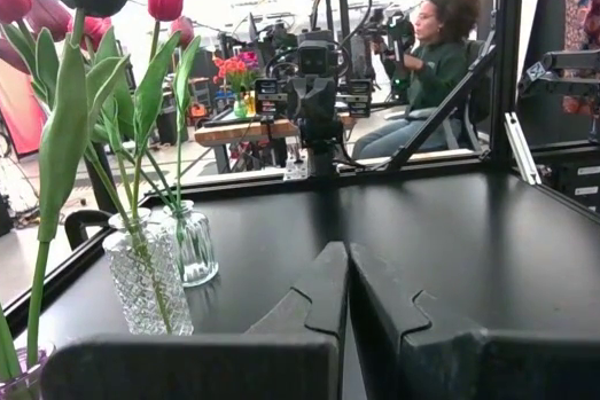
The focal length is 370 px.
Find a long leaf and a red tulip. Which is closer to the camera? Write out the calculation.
Long leaf: at (148, 94), depth ≈ 29.2 cm
Red tulip: at (6, 6), depth ≈ 21.6 cm
Comparison: 21.6 < 29.2
Closer to the camera: red tulip
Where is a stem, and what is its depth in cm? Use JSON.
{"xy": [44, 245], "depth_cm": 17.2}
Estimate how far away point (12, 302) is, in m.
0.434
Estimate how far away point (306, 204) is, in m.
0.676
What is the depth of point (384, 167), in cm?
76.2
